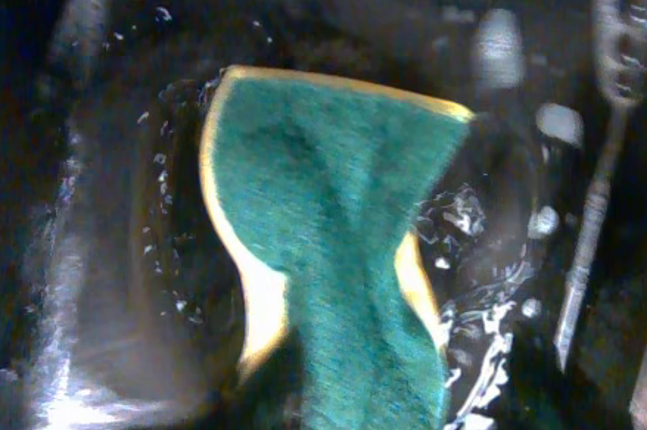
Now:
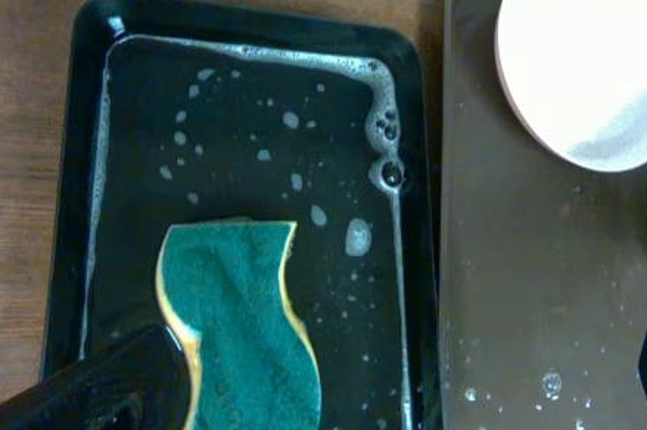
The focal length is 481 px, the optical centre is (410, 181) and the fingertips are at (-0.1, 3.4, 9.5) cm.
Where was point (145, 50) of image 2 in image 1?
out of view
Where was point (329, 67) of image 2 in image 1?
out of view
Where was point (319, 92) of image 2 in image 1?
out of view
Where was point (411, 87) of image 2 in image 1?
out of view
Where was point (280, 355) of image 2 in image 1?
[389, 326]
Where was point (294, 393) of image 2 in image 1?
[403, 385]
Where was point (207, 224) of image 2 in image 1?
[304, 81]
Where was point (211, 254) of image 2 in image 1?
[305, 144]
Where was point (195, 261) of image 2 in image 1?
[275, 155]
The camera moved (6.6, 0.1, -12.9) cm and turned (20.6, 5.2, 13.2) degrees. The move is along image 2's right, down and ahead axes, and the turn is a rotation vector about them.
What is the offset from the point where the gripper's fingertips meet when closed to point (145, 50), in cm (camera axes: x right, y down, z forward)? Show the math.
Match in image 1: out of view, so can't triangulate
Estimated depth ≈ 28.2 cm
Right of the camera ≈ -15.7 cm
Down from the camera ≈ -7.7 cm
From the fingertips = (right, down, depth) − fingertips = (-15.7, -7.7, 28.2) − (-0.1, 3.4, 9.5) = (-15.6, -11.1, 18.7) cm
If I closed now, would that point be between the fingertips? no
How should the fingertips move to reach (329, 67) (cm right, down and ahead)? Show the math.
Match in image 1: out of view, so can't triangulate
Estimated depth ≈ 32.1 cm
Right of the camera = (x − centre x) × depth / focal length = (329 − 410) × 32.1 / 481 = -5.4 cm
Down from the camera = (y − centre y) × depth / focal length = (67 − 181) × 32.1 / 481 = -7.6 cm
From the fingertips = (right, down, depth) − fingertips = (-5.4, -7.6, 32.1) − (-0.1, 3.4, 9.5) = (-5.3, -11.0, 22.6) cm
If I closed now, would that point be between the fingertips? no
